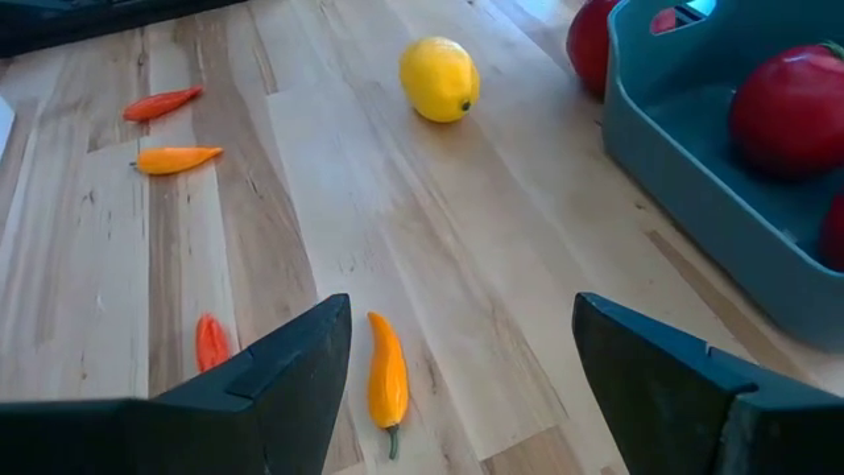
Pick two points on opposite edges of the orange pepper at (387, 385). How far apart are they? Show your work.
True size ≈ 1.9 cm
Edge pixels: (367, 385), (408, 385)
Size in pixels = 408 - 367 = 41 px
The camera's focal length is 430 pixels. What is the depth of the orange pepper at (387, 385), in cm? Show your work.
Depth = focal length × true size / size in pixels = 430 × 1.9 / 41 = 19.9 cm
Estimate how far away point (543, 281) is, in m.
0.224
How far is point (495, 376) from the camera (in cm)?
19.7
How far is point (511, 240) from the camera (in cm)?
24.0
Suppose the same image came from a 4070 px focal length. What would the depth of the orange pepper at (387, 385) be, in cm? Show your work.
Depth = focal length × true size / size in pixels = 4070 × 1.9 / 41 = 188.6 cm
